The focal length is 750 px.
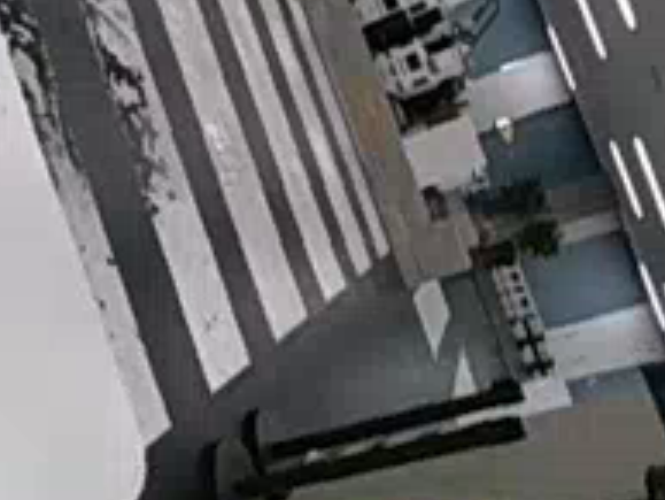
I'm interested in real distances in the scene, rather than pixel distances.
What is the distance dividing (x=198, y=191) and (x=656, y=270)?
1124.8 cm

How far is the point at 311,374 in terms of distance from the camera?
348.2 cm

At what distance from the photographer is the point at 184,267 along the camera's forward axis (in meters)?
2.559

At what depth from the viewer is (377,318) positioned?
5147 millimetres

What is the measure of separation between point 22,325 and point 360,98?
273.70 inches

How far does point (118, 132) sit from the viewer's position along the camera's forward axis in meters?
2.388

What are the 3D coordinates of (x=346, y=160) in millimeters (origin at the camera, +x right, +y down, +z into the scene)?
(81, -694, 5878)

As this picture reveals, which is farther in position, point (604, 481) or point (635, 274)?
point (635, 274)

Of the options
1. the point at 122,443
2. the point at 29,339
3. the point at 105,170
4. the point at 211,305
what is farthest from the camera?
the point at 211,305

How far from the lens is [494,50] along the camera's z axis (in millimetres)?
14072

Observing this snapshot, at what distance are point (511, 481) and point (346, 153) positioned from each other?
390.6 centimetres

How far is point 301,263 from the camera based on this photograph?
392.1cm

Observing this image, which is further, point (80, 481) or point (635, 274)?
point (635, 274)

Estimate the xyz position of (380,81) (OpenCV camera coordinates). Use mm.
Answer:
(480, -1808, 8156)

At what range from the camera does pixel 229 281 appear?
2.891 m

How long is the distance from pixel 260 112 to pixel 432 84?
573.8 cm

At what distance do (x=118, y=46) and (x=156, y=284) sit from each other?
0.914 metres

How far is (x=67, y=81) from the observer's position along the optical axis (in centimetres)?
216.4

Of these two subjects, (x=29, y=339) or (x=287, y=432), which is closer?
(x=29, y=339)

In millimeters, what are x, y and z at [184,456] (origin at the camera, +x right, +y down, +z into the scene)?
(-435, 603, 2171)

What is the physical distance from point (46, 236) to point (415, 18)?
9464 millimetres

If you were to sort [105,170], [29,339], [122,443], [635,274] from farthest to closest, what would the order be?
[635,274], [105,170], [122,443], [29,339]

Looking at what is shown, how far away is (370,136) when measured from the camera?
7.162 m
